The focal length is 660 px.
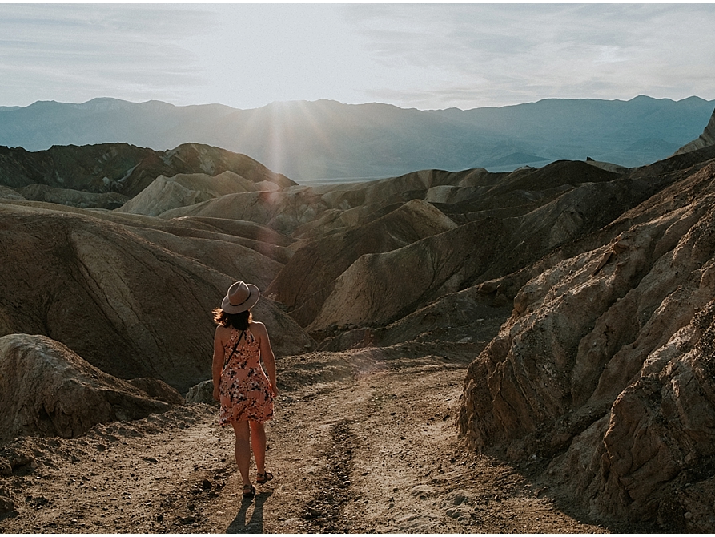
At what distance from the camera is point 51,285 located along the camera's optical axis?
22582mm

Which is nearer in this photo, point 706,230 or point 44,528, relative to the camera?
point 44,528

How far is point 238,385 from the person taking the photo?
590cm

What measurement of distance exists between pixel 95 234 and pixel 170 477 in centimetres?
2070

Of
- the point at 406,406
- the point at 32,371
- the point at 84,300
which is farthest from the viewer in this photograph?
the point at 84,300

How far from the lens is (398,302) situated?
94.9ft

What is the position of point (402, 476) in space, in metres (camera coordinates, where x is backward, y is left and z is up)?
(-6.74, -0.46, -2.13)

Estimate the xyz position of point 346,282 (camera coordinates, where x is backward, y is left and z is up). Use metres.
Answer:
(-31.32, 0.54, -0.67)

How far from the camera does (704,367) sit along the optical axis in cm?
505

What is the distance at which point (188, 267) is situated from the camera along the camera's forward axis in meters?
26.6

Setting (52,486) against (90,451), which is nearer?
(52,486)

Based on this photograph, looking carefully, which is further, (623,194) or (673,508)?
(623,194)

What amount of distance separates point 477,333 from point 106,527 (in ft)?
45.3

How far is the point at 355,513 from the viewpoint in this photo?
572 centimetres

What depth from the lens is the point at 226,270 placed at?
118ft

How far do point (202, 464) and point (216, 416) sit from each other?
2943mm

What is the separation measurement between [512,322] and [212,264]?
27878 millimetres

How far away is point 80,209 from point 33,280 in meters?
21.3

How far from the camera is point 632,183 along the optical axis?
1203 inches

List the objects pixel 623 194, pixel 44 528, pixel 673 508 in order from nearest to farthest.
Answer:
pixel 673 508 → pixel 44 528 → pixel 623 194

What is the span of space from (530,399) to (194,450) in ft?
13.3

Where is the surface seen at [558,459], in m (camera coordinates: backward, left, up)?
(-6.04, -1.84, -1.75)

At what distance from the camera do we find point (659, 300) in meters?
6.78
